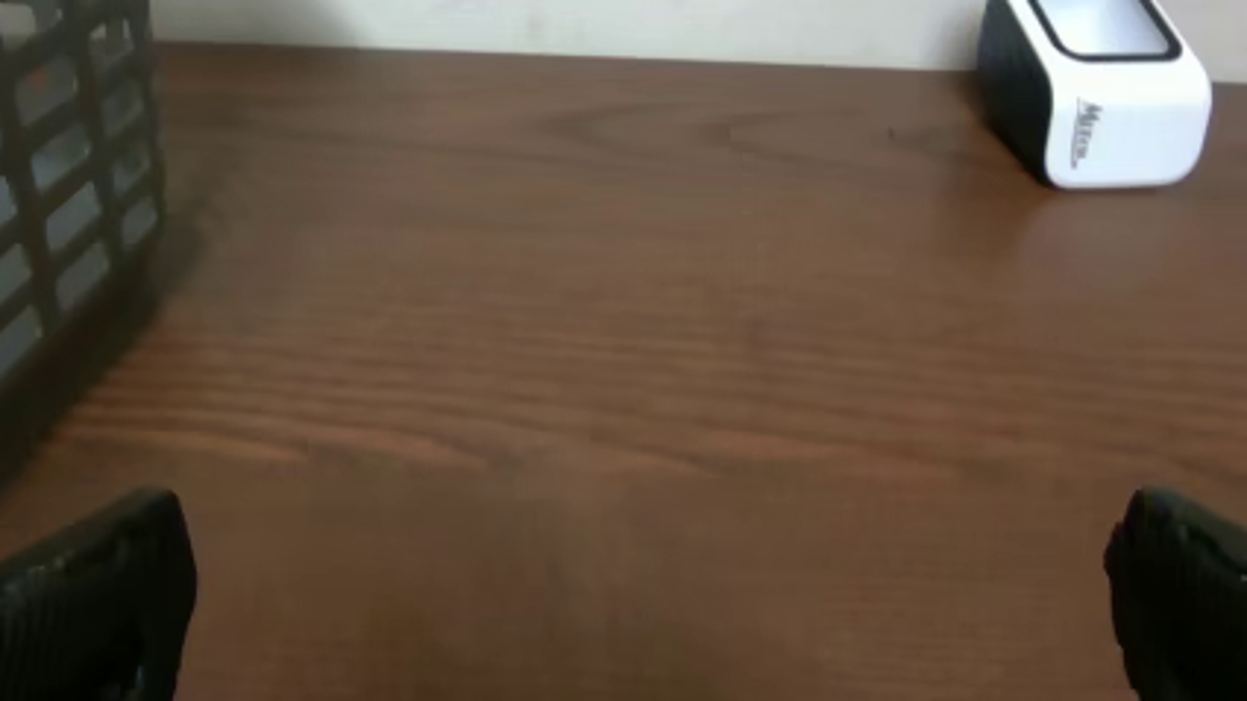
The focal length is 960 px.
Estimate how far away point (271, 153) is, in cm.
48.5
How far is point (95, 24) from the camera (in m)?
0.311
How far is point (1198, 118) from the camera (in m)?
0.476
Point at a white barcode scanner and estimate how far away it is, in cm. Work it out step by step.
Position in the image: (1090, 71)
Edge pixels: (978, 71), (1204, 71)
Apparent span = 1204 - 978 = 226 px
Physical span ≈ 11.3 cm
Depth = focal length · physical span / apparent span = 960 · 11.3 / 226 = 48.0 cm
